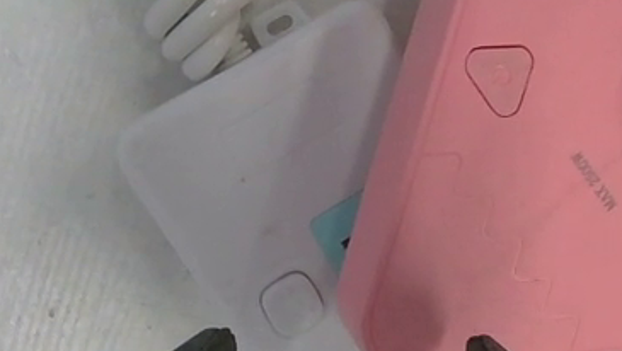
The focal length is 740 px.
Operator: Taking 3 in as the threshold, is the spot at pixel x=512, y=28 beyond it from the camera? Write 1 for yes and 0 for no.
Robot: 1
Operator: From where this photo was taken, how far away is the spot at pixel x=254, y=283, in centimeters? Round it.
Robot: 19 cm.
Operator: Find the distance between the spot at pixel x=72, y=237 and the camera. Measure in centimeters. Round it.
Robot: 22 cm.
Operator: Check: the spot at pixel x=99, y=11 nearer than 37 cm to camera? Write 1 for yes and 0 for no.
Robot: 1
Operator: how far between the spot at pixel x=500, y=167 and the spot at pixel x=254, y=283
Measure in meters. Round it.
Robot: 0.07 m.
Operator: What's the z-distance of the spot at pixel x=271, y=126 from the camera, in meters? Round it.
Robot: 0.19 m.
